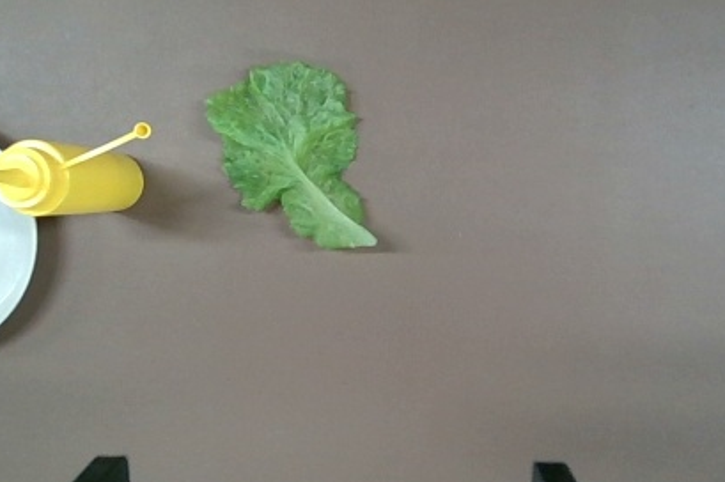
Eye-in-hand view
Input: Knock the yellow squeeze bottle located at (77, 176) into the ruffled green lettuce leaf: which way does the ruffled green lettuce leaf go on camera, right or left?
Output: right
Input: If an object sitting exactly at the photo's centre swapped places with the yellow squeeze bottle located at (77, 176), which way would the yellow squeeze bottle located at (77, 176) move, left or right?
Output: right
